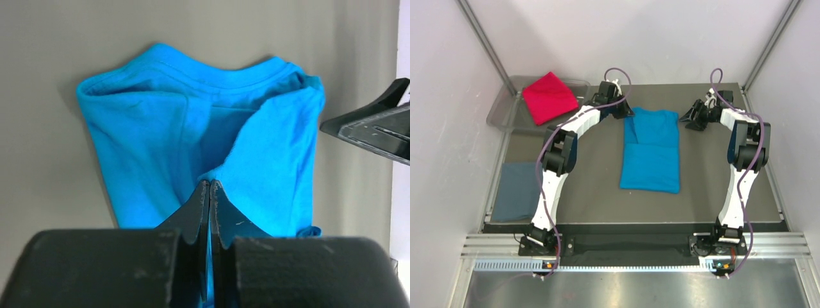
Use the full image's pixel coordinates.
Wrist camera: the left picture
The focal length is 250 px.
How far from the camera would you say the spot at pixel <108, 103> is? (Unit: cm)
Around 14.5 cm

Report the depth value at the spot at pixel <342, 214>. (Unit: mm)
Around 407 mm

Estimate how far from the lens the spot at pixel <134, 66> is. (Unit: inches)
Around 6.3 in

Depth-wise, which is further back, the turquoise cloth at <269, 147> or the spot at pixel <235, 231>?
The turquoise cloth at <269, 147>

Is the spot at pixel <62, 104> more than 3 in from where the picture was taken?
Yep

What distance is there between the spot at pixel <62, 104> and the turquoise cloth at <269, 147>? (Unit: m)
Around 0.180 m

